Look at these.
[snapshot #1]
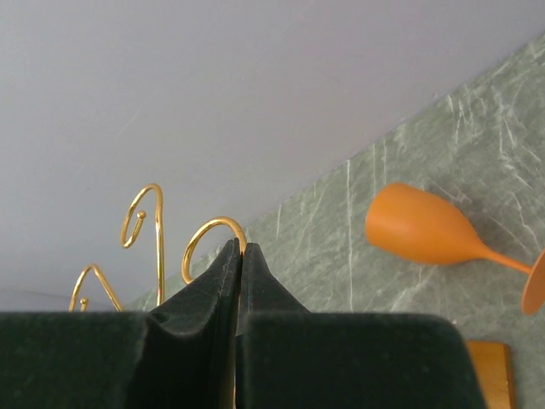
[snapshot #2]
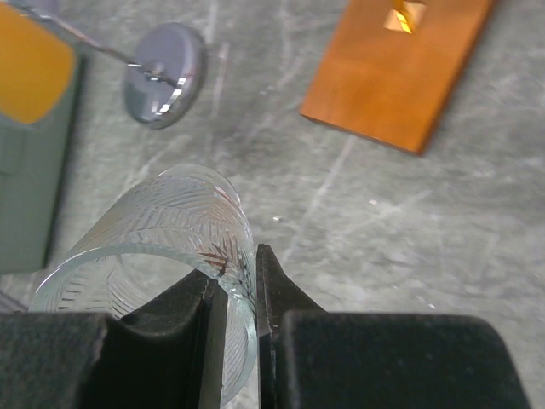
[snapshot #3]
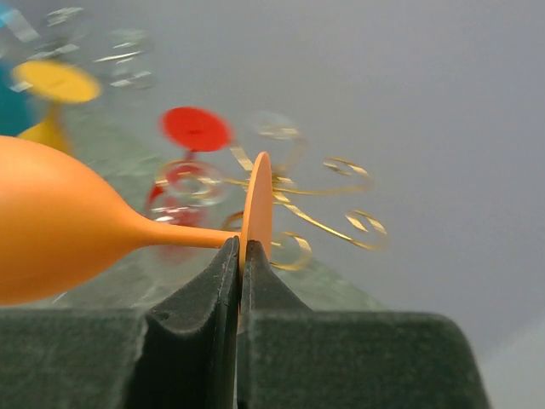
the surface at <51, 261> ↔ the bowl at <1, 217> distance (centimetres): 2.5
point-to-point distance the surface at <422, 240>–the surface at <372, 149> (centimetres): 19.0
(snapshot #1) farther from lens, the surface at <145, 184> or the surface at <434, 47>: surface at <145, 184>
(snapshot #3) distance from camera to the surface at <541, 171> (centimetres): 53.8
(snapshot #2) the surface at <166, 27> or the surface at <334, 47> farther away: surface at <166, 27>
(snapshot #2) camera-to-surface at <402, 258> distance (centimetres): 31.0
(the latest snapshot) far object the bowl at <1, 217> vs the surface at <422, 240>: surface at <422, 240>
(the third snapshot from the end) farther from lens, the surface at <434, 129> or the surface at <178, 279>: surface at <178, 279>
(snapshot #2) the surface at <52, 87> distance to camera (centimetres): 29.9
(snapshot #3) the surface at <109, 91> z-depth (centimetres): 88.7
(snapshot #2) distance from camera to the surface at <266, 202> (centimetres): 39.1
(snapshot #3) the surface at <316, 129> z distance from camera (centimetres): 68.2
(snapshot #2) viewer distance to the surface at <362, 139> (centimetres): 34.3
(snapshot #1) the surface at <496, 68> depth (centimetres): 45.6
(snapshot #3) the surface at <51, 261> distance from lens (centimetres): 14.3
